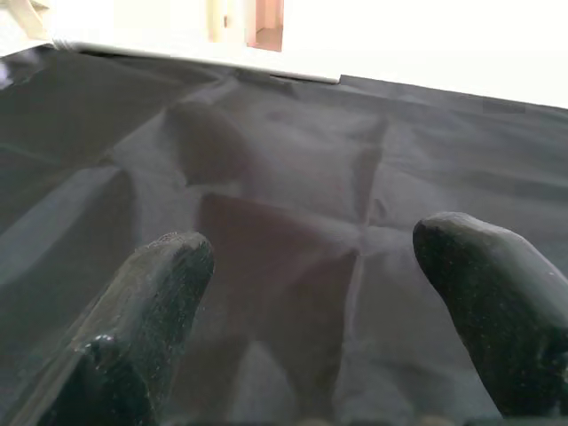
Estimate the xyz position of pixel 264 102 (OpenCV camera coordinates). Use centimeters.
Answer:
(-1.9, -11.8, 41.0)

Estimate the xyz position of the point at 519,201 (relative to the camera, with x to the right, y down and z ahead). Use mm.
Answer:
(206, -3, 309)

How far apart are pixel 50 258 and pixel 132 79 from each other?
293mm

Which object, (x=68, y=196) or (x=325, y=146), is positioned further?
(x=325, y=146)

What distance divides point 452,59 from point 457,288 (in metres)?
0.59

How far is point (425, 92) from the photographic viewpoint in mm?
463

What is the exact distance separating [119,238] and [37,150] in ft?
0.48

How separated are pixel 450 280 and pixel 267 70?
438 millimetres

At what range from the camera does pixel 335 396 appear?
0.541 feet

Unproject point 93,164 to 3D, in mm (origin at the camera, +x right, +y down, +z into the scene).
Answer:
(-154, -33, 293)

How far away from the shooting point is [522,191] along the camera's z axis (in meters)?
0.32

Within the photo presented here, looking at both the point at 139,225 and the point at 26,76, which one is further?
the point at 26,76

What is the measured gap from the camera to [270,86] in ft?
1.45

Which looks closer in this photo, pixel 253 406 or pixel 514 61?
pixel 253 406

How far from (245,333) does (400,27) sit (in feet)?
1.78

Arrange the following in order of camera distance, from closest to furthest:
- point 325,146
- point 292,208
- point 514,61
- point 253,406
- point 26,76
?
1. point 253,406
2. point 292,208
3. point 325,146
4. point 26,76
5. point 514,61

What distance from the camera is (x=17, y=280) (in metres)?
0.20

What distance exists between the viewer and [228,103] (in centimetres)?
40.2

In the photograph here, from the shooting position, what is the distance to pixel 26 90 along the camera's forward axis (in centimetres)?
39.9

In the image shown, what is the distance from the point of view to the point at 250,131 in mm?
359

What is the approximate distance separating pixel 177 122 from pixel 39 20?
0.904 feet

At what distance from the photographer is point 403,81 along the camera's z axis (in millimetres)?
594

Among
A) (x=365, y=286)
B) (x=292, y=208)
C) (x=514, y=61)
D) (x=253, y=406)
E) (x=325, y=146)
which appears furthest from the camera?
(x=514, y=61)
